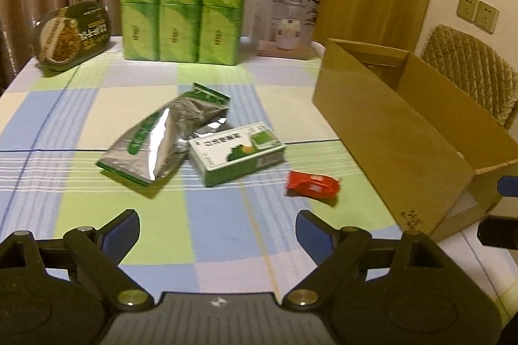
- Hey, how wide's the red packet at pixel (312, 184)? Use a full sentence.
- Side to side, the width of the red packet at pixel (312, 184) is about 29 mm.
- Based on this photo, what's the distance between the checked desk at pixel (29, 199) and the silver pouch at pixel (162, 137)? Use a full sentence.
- The estimated distance from the silver pouch at pixel (162, 137) to the checked desk at pixel (29, 199) is 180 mm.
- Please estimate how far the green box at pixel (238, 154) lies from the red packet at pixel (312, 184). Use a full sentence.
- The estimated distance from the red packet at pixel (312, 184) to the green box at pixel (238, 154) is 95 mm.
